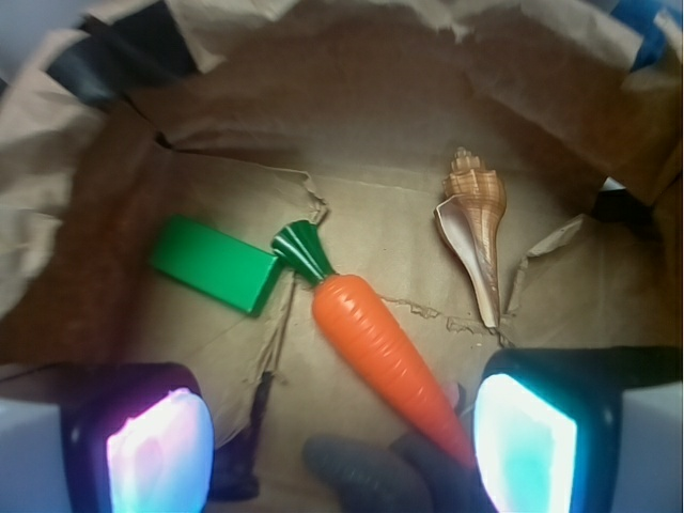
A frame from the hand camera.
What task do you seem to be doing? Reaching in to pick up an object
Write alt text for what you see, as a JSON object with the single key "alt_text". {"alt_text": "A toy carrot, a green block, a spiral seashell and some dark grey objects inside a torn brown paper container, with two glowing gripper fingers in front"}
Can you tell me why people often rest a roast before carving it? Resting lets the juices settle, so less runs out when the meat is cut.
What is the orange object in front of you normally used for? It looks like a toy vegetable, normally used for pretend play.
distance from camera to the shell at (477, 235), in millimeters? I'd say 163 millimetres.
